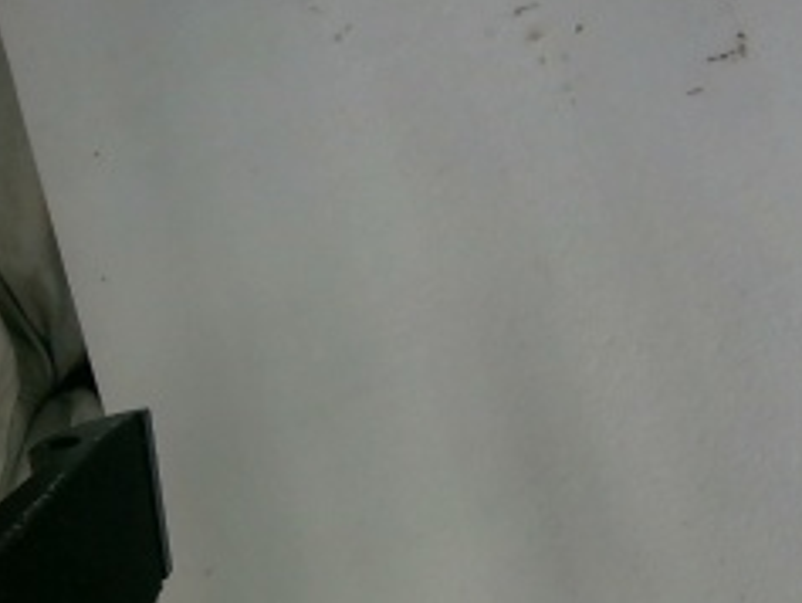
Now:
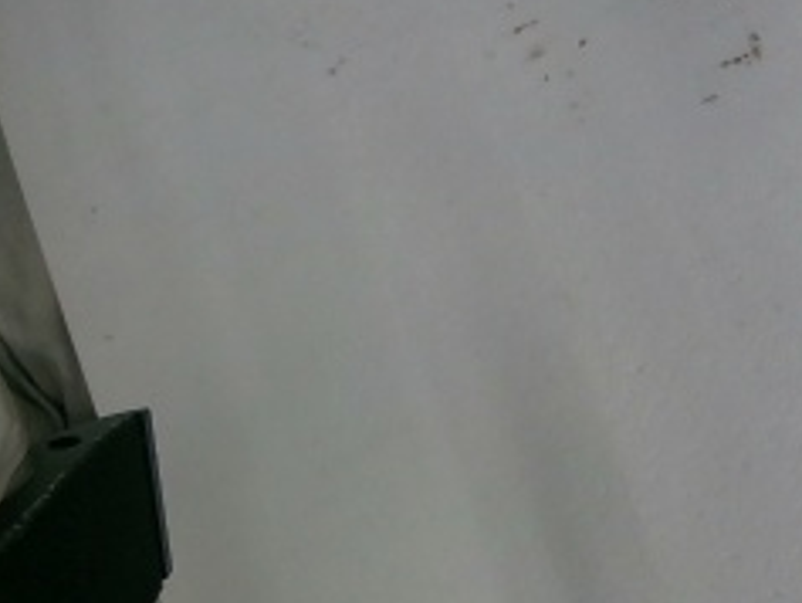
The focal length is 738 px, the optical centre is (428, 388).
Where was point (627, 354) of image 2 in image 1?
[599, 326]
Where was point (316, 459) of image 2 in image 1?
[297, 405]
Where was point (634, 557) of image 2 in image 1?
[590, 516]
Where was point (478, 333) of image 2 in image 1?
[460, 297]
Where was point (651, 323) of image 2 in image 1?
[623, 298]
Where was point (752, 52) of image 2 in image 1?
[738, 50]
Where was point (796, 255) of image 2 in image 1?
[764, 245]
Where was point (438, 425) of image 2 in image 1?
[415, 380]
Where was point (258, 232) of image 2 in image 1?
[256, 185]
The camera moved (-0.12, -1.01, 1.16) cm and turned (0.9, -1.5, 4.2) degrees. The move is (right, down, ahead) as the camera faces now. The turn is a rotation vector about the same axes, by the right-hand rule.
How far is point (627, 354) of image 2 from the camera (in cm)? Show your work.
In image 1: (599, 326)
Lens distortion: small
Corrected for the turn = (599, 326) rotated by (-0.9, 1.5, -4.2) degrees = (615, 324)
Shift in y = 324 - 354 = -30 px
Pixels from centre = 324 - 388 = -64 px
Depth = (focal length · move down - pixels from centre · move ahead) / shift = (738 · (-1.01) - (-64) · 1.16) / (-30) = (-745.38 - (-74.24)) / (-30) = -671.14 / (-30) = 22.4 cm
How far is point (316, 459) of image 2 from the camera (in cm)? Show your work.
In image 1: (297, 405)
Lens distortion: small
Corrected for the turn = (297, 405) rotated by (-0.9, 1.5, -4.2) degrees = (319, 425)
Shift in y = 425 - 459 = -34 px
Pixels from centre = 425 - 388 = 37 px
Depth = (focal length · move down - pixels from centre · move ahead) / shift = (738 · (-1.01) - 37 · 1.16) / (-34) = (-745.38 - 42.92) / (-34) = -788.3 / (-34) = 23.2 cm
